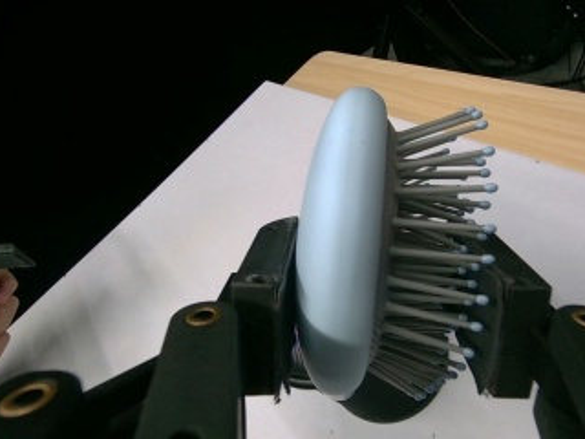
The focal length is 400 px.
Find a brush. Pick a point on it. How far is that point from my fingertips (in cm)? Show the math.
Where the fingertips would meet: pixel (363, 242), depth ≈ 11.2 cm
Brush: pixel (390, 282), depth ≈ 8.8 cm
Ahead = object depth − fingertip depth = 8.8 − 11.2 = -2.4 cm
Right of the fingertips ≈ 0.4 cm
Down from the fingertips ≈ 0.7 cm
Straight-line distance = √(ahead² + right² + down²) = √((-2.4)² + 0.4² + 0.7²) = 2.5 cm
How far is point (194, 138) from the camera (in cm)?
109.4
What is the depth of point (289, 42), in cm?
117.9
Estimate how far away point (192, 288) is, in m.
0.389
